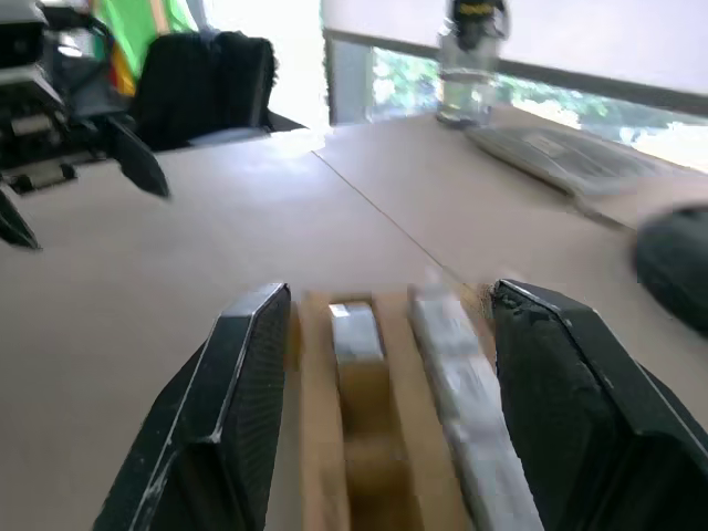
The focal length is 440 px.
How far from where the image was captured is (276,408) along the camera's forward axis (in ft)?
0.277

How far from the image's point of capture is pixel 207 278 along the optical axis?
0.347 meters

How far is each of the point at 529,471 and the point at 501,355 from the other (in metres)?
0.023

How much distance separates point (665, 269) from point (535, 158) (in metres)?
0.211

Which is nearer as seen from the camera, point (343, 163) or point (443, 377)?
point (443, 377)

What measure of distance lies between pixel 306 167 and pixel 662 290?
380 millimetres

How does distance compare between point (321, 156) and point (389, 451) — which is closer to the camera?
point (389, 451)

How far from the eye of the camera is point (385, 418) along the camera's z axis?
210 mm

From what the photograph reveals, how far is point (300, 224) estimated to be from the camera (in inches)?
16.49

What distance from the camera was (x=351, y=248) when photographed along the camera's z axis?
0.383 meters

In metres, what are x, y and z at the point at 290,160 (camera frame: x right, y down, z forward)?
(-0.075, -0.131, 0.555)

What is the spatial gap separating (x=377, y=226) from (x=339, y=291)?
0.337 feet

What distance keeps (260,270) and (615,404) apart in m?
0.315

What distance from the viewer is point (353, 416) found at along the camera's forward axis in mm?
210

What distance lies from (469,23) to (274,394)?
2.031 ft

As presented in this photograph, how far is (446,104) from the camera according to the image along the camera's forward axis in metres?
0.623

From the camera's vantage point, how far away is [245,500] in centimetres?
6.4

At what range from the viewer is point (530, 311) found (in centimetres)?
8.0

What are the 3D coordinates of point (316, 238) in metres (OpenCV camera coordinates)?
(-0.029, -0.023, 0.397)

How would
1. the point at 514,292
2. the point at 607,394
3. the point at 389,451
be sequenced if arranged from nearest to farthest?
the point at 607,394
the point at 514,292
the point at 389,451

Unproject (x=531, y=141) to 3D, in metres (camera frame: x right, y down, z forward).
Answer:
(0.214, -0.144, 0.509)

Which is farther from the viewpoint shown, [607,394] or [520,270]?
[520,270]

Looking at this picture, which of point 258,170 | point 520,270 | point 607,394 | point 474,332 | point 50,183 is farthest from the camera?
point 258,170
